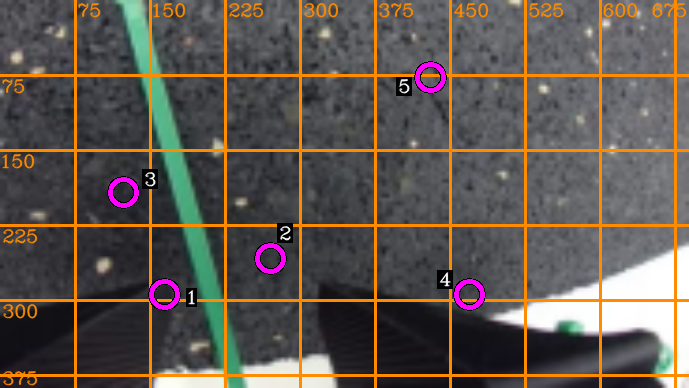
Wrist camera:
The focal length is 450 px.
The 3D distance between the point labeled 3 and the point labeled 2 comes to 4.5 cm.
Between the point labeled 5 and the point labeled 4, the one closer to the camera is the point labeled 5.
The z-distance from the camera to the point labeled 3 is 10.8 cm.
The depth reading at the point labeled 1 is 11.0 cm.
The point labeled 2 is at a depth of 12.5 cm.
